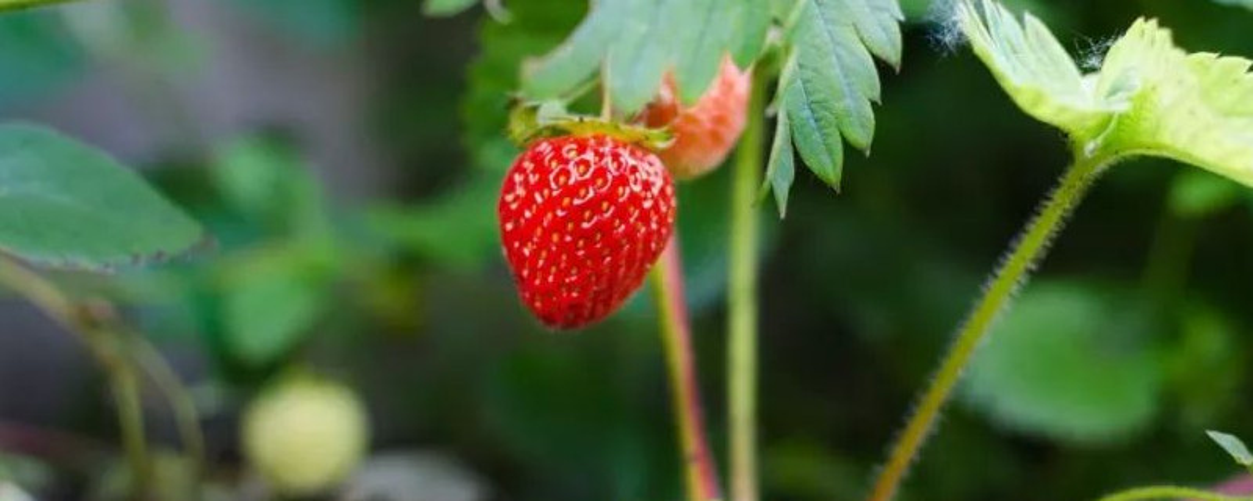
The distance from the ripe red strawberry located at (583, 224) to the serrated green leaf located at (1067, 367) is 6.4 inches.
The nearer to the camera, of the serrated green leaf located at (1067, 367) and the ripe red strawberry located at (583, 224), is the ripe red strawberry.
In this image, the depth of the strawberry calyx located at (577, 126) is roughly 11.4 inches.
A grasp on the serrated green leaf located at (1067, 367) requires a jaw opening of about 1.2 inches.
The real-world length of the strawberry calyx located at (577, 126) comes to approximately 0.7 inches.
The ripe red strawberry located at (583, 224) is approximately 0.7 inches in width.
